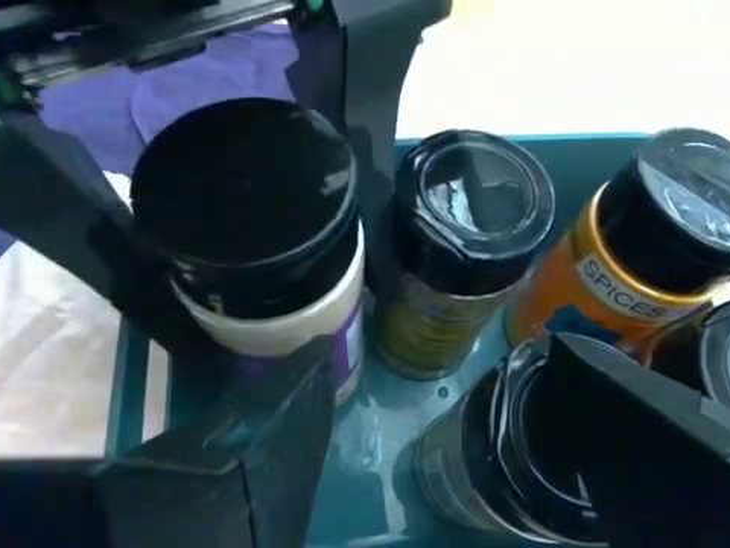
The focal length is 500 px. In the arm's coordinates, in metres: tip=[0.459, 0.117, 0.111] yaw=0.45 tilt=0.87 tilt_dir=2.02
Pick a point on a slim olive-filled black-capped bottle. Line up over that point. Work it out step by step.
Slim olive-filled black-capped bottle: at (460, 250)
Where the gripper would land: (421, 442)
Offset right in the image ≈ 0.005 m
Offset up in the image ≈ 0.029 m
Image right, in the arm's axes = (cos(yaw), sin(yaw)) = (cos(0.45), sin(0.45)) = (0.900, 0.435)
Image up, in the arm's axes = (-sin(yaw), cos(yaw)) = (-0.435, 0.900)
Move = offset right * image right + offset up * image up = 0.005 * (0.900, 0.435) + 0.029 * (-0.435, 0.900) = (-0.008, 0.028) m
New position = tip + move = (0.459, 0.117) + (-0.008, 0.028) = (0.451, 0.145) m
Distance to move = sqrt((-0.008)^2 + 0.028^2) = 0.029 m
Lined up already (within 0.02 m)? 0.029 >= 0.02, so no
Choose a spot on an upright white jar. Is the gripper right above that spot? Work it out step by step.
Upright white jar: at (268, 250)
Where the gripper would land: (421, 442)
Offset right in the image ≈ -0.034 m
Offset up in the image ≈ 0.011 m
Image right, in the arm's axes = (cos(yaw), sin(yaw)) = (cos(0.45), sin(0.45)) = (0.900, 0.435)
Image up, in the arm's axes = (-sin(yaw), cos(yaw)) = (-0.435, 0.900)
Move = offset right * image right + offset up * image up = -0.034 * (0.900, 0.435) + 0.011 * (-0.435, 0.900) = (-0.035, -0.005) m
New position = tip + move = (0.459, 0.117) + (-0.035, -0.005) = (0.424, 0.112) m
Distance to move = sqrt((-0.035)^2 + (-0.005)^2) = 0.035 m
Lined up (within 0.02 m)? 0.035 >= 0.02, so no
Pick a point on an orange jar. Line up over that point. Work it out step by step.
Orange jar: at (657, 250)
Where the gripper would land: (421, 442)
Offset right in the image ≈ 0.061 m
Offset up in the image ≈ 0.035 m
Image right, in the arm's axes = (cos(yaw), sin(yaw)) = (cos(0.45), sin(0.45)) = (0.900, 0.435)
Image up, in the arm's axes = (-sin(yaw), cos(yaw)) = (-0.435, 0.900)
Move = offset right * image right + offset up * image up = 0.061 * (0.900, 0.435) + 0.035 * (-0.435, 0.900) = (0.040, 0.058) m
New position = tip + move = (0.459, 0.117) + (0.040, 0.058) = (0.499, 0.175) m
Distance to move = sqrt(0.040^2 + 0.058^2) = 0.070 m
Lined up already (within 0.02 m)? 0.070 >= 0.02, so no
